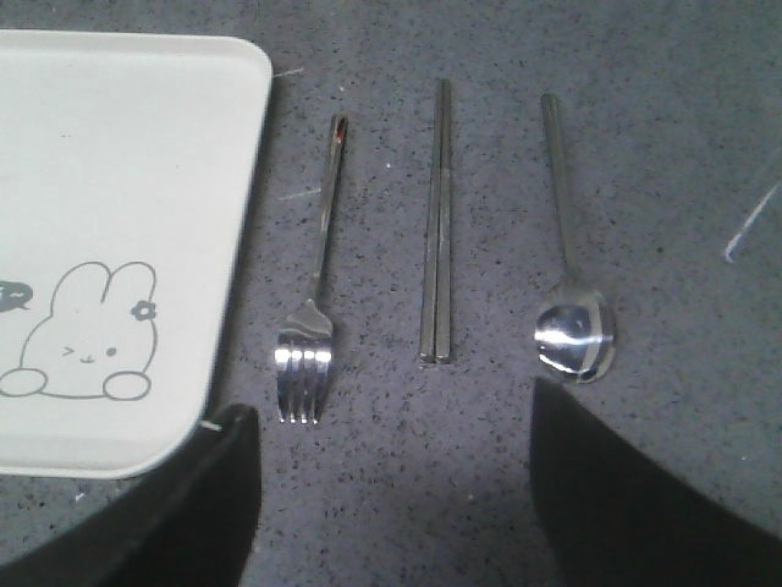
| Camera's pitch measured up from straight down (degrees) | 30° |
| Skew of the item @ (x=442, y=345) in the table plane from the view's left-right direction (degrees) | 87° |
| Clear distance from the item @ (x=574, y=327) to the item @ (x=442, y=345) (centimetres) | 3.9 centimeters |
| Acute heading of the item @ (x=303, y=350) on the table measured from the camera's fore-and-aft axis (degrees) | 2° |
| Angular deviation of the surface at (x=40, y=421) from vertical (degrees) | 89° |
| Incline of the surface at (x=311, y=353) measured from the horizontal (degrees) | 2° |
